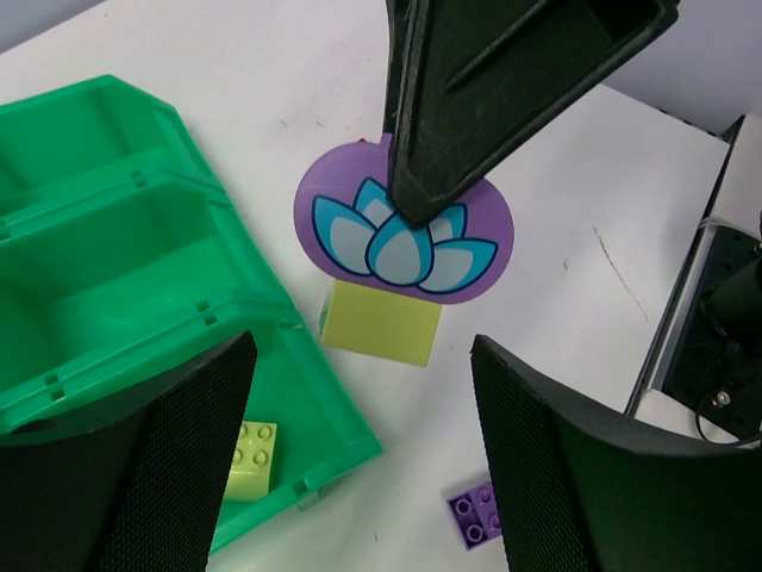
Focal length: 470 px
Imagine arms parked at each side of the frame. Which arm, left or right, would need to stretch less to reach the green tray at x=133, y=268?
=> Left.
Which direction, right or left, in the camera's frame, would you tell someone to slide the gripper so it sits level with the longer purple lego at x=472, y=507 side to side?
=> Right.
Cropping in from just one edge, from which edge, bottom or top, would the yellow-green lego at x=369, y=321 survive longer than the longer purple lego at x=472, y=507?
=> Bottom.
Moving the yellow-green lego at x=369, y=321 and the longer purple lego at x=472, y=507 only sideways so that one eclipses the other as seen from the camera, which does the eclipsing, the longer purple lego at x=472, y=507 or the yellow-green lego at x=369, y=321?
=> The yellow-green lego.
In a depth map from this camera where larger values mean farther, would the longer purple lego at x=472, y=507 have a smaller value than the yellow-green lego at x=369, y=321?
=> No.
